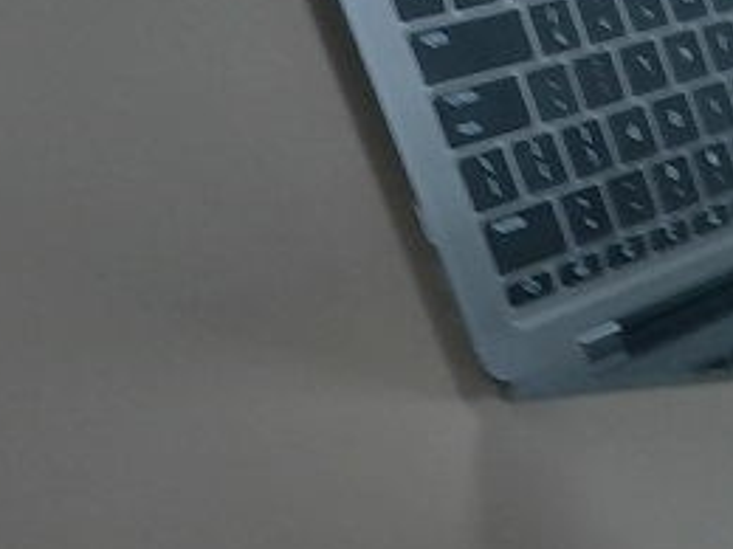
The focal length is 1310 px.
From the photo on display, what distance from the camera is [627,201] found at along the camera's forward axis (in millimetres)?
381

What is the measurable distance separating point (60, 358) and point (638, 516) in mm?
168

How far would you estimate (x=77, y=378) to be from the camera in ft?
0.978

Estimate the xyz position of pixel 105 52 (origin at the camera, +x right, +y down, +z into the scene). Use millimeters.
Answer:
(-61, -53, 321)

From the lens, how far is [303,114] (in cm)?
34.4

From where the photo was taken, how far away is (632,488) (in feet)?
1.205

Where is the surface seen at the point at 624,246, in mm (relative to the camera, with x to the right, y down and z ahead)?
(75, -8, 376)

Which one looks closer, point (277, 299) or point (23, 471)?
point (23, 471)

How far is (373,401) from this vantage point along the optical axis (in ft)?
1.092

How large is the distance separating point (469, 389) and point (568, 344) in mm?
32

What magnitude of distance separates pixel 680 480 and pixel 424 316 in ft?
0.316

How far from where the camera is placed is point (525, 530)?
1.135ft

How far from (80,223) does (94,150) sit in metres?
0.018

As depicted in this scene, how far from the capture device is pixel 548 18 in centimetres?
38.2

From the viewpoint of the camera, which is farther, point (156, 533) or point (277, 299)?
point (277, 299)

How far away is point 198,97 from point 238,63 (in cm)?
1.5

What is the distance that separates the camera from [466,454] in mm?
343

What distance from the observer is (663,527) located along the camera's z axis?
1.213 ft

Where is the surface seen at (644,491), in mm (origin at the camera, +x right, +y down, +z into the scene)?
(80, 62, 369)

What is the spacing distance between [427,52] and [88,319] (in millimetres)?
119
